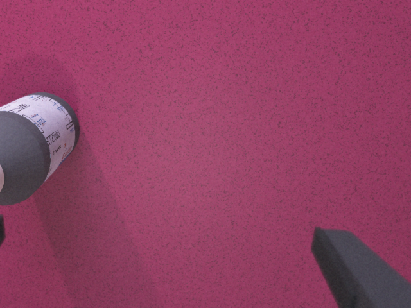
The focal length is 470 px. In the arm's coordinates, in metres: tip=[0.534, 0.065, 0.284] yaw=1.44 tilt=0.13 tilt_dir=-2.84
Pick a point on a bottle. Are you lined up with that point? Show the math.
Bottle: at (10, 151)
Spot straight below the gripper: (184, 80)
Offset right in the picture ≈ -0.096 m
Offset up in the picture ≈ -0.031 m
Picture right, in the arm's axes = (cos(yaw), sin(yaw)) = (cos(1.44), sin(1.44)) = (0.130, 0.991)
Picture up, in the arm's axes = (-sin(yaw), cos(yaw)) = (-0.991, 0.130)
Move = offset right · picture right + offset up · picture up = -0.096 · (0.130, 0.991) + (-0.031) · (-0.991, 0.130) = (0.018, -0.099) m
Goal = tip + move = (0.534, 0.065) + (0.018, -0.099) = (0.552, -0.034) m
Length of the move = √(0.018² + (-0.099)²) = 0.101 m
Lined up (within 0.02 m)? 0.101 ≥ 0.02, so no
